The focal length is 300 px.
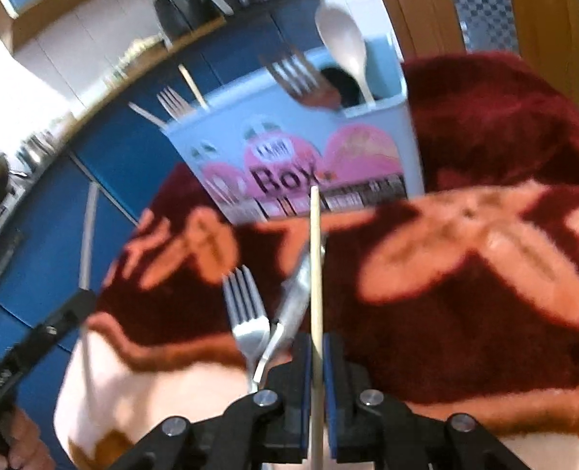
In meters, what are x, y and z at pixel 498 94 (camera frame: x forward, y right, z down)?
(0.228, 0.212, -0.157)

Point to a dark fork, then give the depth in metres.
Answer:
(299, 78), 0.147 metres

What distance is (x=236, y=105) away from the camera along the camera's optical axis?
18.6 centimetres

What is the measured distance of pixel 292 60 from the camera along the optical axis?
0.137 m

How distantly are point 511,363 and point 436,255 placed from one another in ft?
0.253

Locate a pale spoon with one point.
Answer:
(345, 46)

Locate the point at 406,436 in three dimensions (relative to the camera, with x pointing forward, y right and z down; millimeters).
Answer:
(56, 28, 49)

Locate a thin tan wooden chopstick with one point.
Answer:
(314,269)

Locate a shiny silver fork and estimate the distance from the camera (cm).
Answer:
(246,312), 18.2 cm

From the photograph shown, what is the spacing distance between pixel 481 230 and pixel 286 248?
0.138 meters

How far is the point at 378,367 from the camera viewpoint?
5.21 inches

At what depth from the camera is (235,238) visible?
26.1cm

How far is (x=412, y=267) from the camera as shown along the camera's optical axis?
16.1 cm

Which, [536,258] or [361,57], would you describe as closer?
[536,258]

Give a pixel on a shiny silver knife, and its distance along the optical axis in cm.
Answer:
(297, 293), 18.5 cm

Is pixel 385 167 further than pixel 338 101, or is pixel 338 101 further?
pixel 385 167

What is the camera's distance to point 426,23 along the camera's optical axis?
94.7cm

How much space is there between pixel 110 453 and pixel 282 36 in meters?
1.254

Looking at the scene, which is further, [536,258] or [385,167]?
[385,167]

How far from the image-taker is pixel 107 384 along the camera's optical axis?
0.222m

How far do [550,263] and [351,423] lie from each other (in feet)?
0.463

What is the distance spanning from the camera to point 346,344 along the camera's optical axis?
0.491ft
